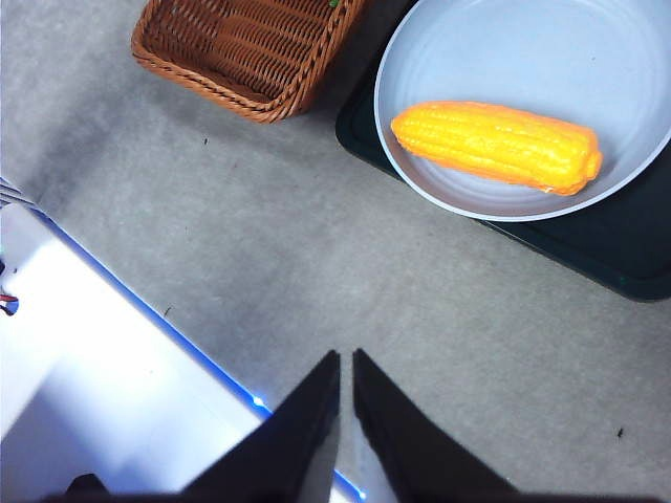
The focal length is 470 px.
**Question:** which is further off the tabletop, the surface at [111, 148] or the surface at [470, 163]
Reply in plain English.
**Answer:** It's the surface at [470, 163].

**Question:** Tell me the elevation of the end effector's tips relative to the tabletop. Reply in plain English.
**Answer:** I'd estimate 209 mm.

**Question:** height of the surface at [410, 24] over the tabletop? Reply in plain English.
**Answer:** Its height is 33 mm.

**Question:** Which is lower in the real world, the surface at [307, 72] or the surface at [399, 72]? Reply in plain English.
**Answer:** The surface at [399, 72] is lower.

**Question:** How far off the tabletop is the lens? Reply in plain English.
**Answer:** The camera is at 328 mm.

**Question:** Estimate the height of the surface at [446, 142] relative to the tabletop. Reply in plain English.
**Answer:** It's 40 mm up.

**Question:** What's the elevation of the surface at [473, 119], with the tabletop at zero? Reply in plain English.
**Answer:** It's 45 mm up.

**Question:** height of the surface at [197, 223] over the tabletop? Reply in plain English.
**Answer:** It's 0 mm up.

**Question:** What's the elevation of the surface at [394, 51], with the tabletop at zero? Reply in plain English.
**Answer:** It's 33 mm up.

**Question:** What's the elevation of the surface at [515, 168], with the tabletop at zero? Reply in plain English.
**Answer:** It's 40 mm up.

